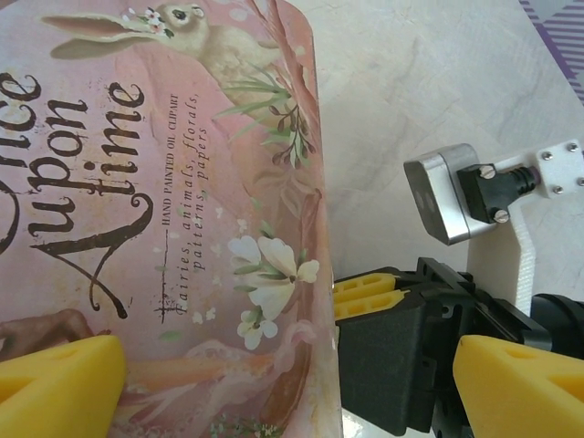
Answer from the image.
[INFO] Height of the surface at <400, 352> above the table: 7.4 cm
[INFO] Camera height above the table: 19.6 cm
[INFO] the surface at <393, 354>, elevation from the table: 7.2 cm
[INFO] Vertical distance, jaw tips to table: 10.6 cm
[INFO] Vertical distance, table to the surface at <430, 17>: 0.0 cm
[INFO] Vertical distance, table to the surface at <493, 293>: 8.8 cm
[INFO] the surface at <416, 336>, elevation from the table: 8.0 cm
